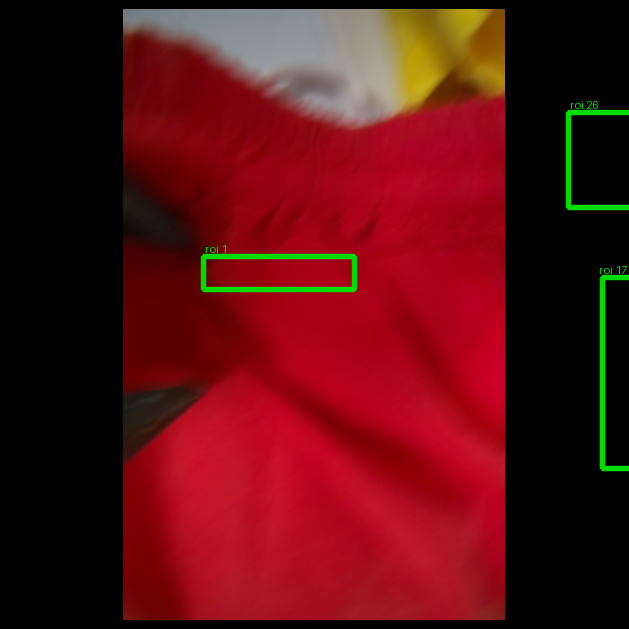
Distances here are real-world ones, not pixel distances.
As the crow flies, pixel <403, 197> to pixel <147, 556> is 18.4 centimeters.
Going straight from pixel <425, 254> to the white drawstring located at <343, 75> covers 7.7 centimeters.
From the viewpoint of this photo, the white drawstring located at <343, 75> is 8.5 centimeters away.
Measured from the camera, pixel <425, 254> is 9.0 centimeters away.
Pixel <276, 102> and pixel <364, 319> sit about 8.7 centimeters from each other.
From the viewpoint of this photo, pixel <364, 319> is 9.6 centimeters away.
